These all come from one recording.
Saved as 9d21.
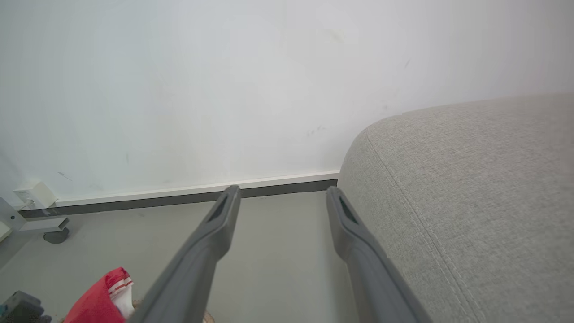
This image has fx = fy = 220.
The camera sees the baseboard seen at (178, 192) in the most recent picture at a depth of 28.3 in.
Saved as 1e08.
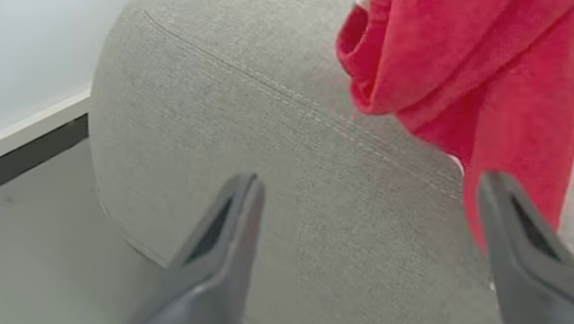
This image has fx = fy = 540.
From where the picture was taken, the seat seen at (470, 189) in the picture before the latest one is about 7.2 in away.
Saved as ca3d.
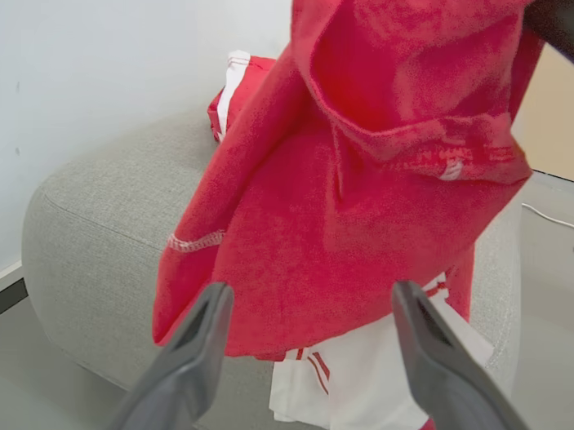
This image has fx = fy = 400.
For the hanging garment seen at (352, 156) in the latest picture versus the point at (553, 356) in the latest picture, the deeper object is the point at (553, 356) in the latest picture.
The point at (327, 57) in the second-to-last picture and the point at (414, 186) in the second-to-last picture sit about 4.4 in from each other.
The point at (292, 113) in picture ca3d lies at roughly 6.9 in from the camera.
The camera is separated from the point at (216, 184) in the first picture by 27.8 in.
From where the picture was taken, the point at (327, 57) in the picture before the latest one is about 14.6 in away.
